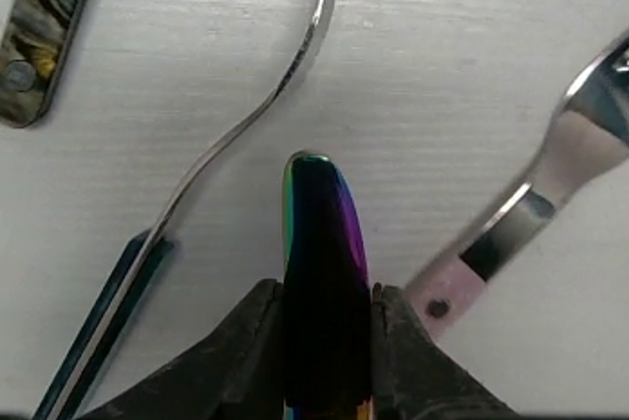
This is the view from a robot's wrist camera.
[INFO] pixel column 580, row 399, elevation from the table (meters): 0.000
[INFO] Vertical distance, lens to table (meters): 0.164
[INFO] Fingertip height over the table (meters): 0.025
